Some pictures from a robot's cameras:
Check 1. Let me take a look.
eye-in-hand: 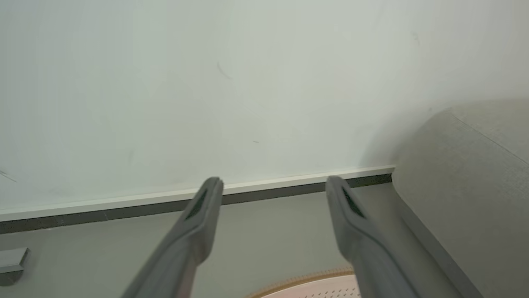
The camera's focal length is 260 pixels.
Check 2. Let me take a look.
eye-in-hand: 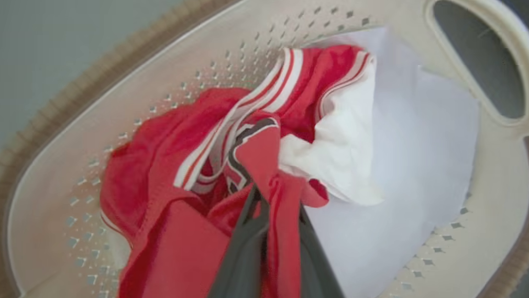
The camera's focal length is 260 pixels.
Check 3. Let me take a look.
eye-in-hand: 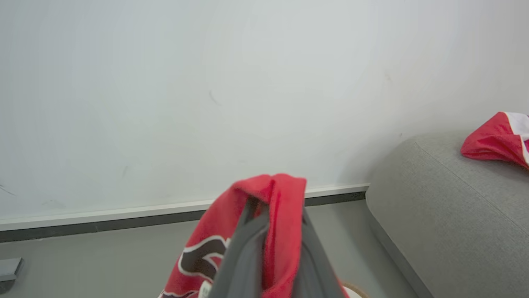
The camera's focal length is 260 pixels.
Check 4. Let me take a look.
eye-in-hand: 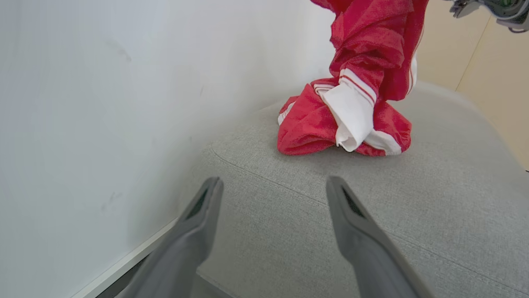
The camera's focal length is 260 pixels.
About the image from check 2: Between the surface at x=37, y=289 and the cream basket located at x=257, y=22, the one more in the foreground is the surface at x=37, y=289.
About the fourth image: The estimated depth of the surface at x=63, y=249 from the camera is 0.360 m.
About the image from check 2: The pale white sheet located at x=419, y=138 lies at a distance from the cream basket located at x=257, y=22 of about 0.157 m.
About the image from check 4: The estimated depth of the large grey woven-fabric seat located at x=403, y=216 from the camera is 0.288 m.
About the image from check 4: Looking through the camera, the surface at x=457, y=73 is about 1.337 m away.
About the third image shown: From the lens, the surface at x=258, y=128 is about 0.641 m away.
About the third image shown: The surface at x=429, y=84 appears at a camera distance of 0.700 m.
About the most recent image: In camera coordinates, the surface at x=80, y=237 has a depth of 0.379 m.
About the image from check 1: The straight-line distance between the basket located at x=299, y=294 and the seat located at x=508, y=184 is 0.387 m.
